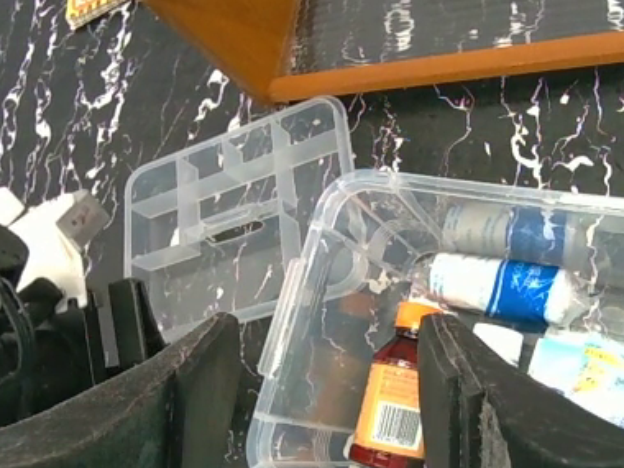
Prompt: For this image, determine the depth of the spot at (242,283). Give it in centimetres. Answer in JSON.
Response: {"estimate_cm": 49.7}

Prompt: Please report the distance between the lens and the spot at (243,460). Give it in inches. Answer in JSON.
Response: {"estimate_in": 17.6}

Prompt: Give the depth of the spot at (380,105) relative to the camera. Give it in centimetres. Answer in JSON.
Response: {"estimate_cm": 48.8}

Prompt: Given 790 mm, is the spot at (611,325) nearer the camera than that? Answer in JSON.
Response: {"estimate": true}

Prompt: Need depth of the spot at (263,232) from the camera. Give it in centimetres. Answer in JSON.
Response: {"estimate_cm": 50.2}

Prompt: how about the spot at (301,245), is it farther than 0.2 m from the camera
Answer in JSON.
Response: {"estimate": true}

